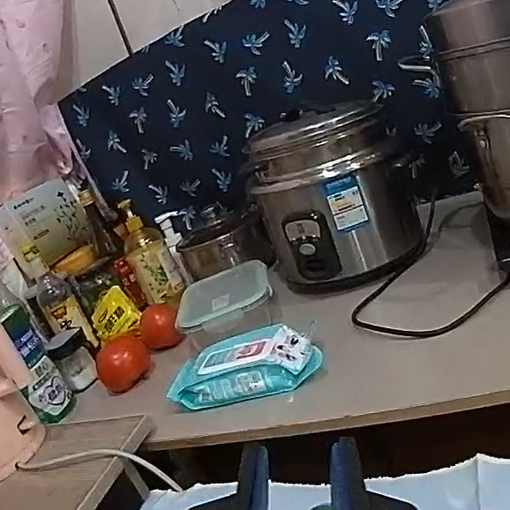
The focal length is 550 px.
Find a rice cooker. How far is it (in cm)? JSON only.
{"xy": [329, 183], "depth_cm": 75.7}
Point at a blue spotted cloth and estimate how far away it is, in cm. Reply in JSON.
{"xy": [162, 127], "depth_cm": 108.7}
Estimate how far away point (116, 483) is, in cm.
59.4
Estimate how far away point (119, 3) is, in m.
1.053
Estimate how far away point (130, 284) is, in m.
1.009
